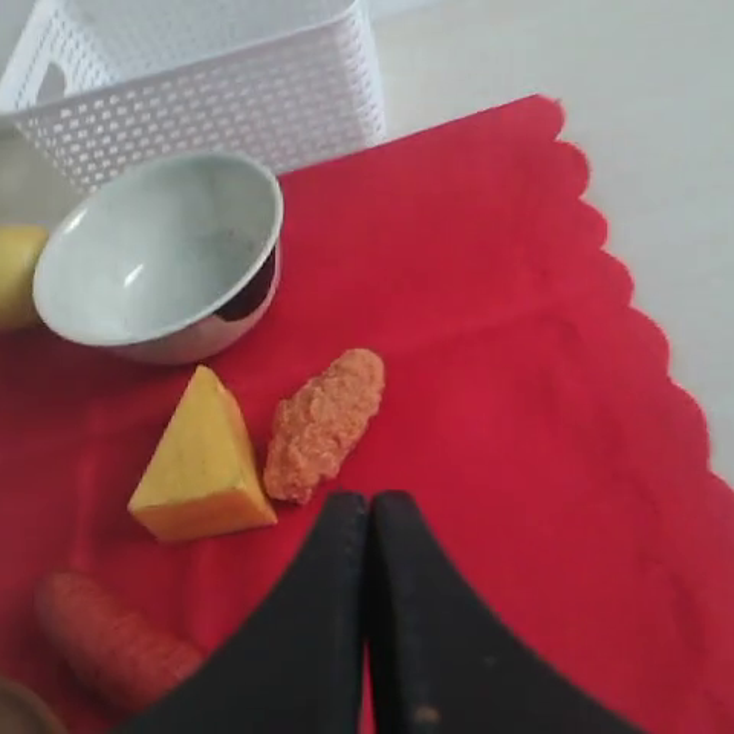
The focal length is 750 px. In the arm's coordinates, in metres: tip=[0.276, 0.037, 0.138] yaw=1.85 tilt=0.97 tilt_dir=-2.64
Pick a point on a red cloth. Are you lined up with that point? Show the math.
Red cloth: at (522, 354)
Where the gripper would land, going straight down: (503, 698)
Error right in the image ≈ 0.020 m
Error up in the image ≈ 0.137 m
Image right, in the arm's axes = (cos(yaw), sin(yaw)) = (cos(1.85), sin(1.85)) = (-0.276, 0.961)
Image up, in the arm's axes = (-sin(yaw), cos(yaw)) = (-0.961, -0.276)
Move = error right * image right + error up * image up = 0.020 * (-0.276, 0.961) + 0.137 * (-0.961, -0.276) = (-0.137, -0.019) m
Target = tip + move = (0.276, 0.037) + (-0.137, -0.019) = (0.139, 0.018) m
Length of the move = sqrt((-0.137)^2 + (-0.019)^2) = 0.138 m
Lined up (within 0.02 m)? 0.138 >= 0.02, so no
